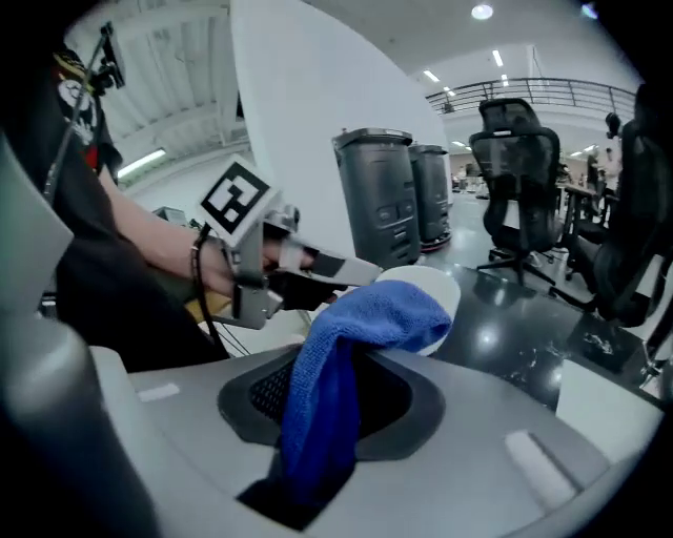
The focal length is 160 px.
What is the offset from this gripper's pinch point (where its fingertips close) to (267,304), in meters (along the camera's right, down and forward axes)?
(-0.058, -0.017, 0.037)

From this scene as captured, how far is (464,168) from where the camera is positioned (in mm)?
4339

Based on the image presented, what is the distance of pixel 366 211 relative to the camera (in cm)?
84.8

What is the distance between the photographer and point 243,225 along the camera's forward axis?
109 millimetres

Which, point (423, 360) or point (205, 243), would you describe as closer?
point (423, 360)

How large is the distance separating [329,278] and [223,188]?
0.122 meters

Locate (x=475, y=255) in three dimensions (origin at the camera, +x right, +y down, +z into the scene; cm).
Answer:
(132.0, -10.3, 121.2)

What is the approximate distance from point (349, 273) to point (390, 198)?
875 millimetres

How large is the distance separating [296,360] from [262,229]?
3.82 inches

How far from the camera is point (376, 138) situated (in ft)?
2.243

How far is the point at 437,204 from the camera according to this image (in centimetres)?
129.3

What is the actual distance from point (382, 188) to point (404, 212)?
235 mm

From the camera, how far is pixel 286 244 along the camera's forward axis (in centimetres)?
13.6

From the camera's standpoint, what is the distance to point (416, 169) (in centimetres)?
116.4

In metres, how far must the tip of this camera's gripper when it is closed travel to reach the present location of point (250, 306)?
0.081

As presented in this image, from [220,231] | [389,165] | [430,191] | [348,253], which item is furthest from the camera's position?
[430,191]

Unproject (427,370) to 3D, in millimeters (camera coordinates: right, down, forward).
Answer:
(43, 49, 61)

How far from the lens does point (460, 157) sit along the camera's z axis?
13.851ft

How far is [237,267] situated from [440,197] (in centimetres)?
171.7

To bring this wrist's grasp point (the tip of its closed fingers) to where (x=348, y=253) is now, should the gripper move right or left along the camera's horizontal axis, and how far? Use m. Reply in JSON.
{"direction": "right", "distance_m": 0.060}

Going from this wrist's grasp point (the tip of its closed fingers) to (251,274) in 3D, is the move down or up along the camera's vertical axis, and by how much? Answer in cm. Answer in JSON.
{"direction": "up", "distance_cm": 4.6}

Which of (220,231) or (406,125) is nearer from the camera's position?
(220,231)

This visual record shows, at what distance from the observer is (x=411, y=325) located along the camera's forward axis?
92 mm

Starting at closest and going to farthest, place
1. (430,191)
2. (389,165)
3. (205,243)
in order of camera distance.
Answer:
(205,243)
(389,165)
(430,191)

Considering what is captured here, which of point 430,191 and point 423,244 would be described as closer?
point 430,191

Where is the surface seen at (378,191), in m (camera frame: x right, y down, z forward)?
(0.233, -0.415, 0.814)

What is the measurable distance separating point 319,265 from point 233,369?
0.327ft
